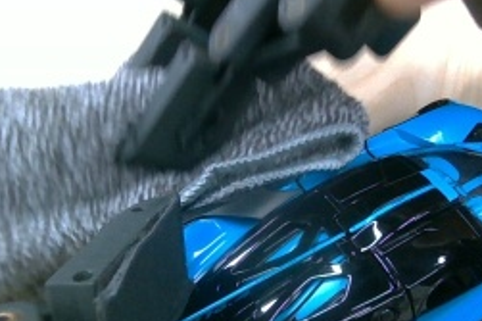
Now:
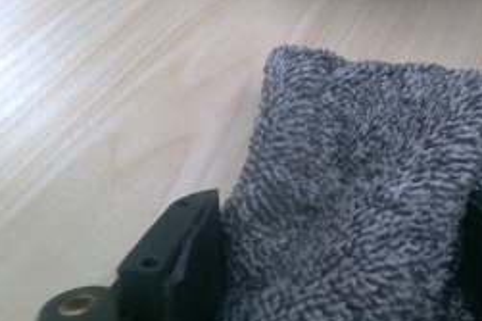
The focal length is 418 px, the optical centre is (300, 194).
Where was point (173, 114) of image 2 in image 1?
out of view
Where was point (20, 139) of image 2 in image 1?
out of view
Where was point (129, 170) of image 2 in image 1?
out of view
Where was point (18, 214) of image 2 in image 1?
out of view
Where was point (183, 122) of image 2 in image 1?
out of view
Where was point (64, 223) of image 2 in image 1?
out of view
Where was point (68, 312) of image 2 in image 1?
on the gripper
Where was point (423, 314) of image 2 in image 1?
moved
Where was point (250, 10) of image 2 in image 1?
out of view
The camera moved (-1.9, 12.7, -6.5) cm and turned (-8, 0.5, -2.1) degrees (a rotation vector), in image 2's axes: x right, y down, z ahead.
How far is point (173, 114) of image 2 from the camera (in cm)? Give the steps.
Match in image 1: out of view, so can't triangulate
Estimated depth: about 14.1 cm
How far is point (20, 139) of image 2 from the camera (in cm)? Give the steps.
Match in image 1: out of view, so can't triangulate
Estimated depth: about 13.4 cm
